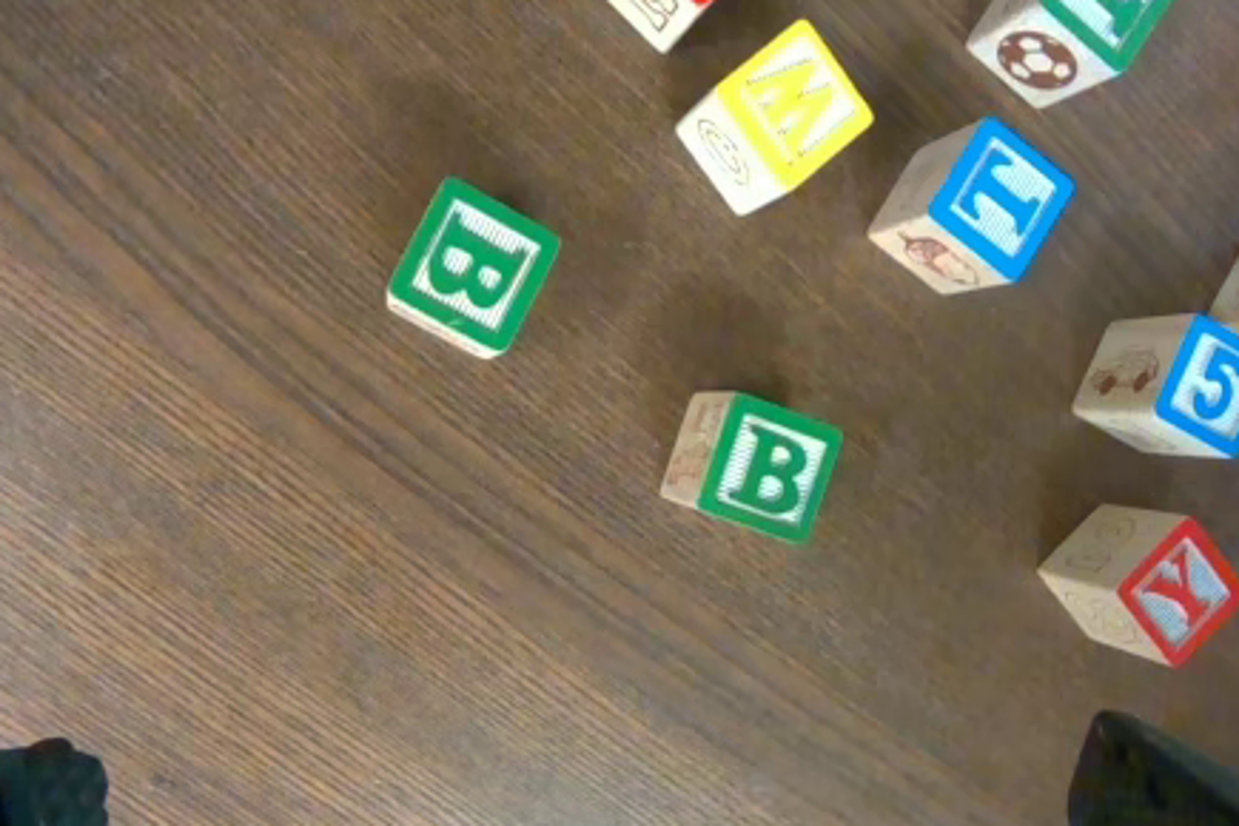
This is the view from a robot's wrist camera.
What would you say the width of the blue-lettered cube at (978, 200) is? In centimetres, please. 4.0
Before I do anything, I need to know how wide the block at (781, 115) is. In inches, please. 1.5
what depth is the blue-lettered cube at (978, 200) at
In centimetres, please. 22.5
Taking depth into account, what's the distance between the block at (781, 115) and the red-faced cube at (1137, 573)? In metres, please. 0.151
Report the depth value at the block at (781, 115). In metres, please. 0.216
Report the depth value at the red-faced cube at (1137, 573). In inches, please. 9.5
